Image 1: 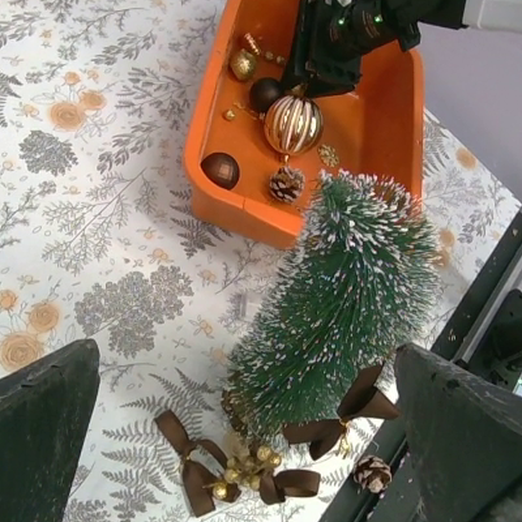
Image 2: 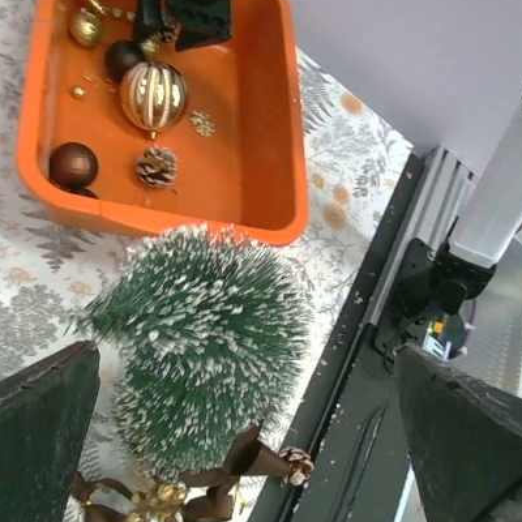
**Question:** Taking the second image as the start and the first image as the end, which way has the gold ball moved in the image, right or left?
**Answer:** right

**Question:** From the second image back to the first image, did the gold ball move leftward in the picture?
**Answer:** no

